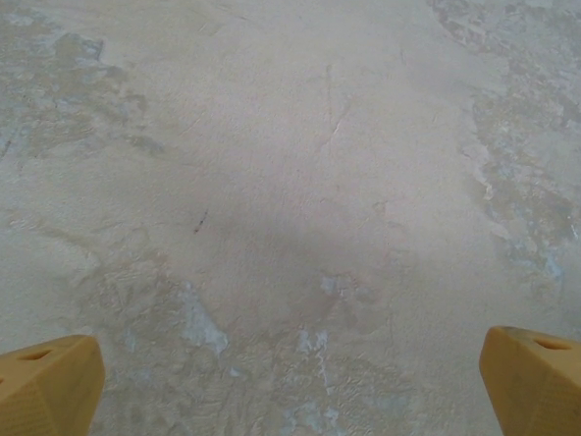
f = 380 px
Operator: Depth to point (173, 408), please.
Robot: approx. 6.1 in
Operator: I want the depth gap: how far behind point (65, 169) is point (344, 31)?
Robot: approx. 4.5 in
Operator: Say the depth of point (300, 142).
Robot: approx. 9.3 in
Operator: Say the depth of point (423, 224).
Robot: approx. 9.3 in
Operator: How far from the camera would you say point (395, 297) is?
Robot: approx. 8.2 in
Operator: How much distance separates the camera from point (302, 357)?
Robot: approx. 7.1 in
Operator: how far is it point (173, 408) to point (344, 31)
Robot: approx. 11.2 in
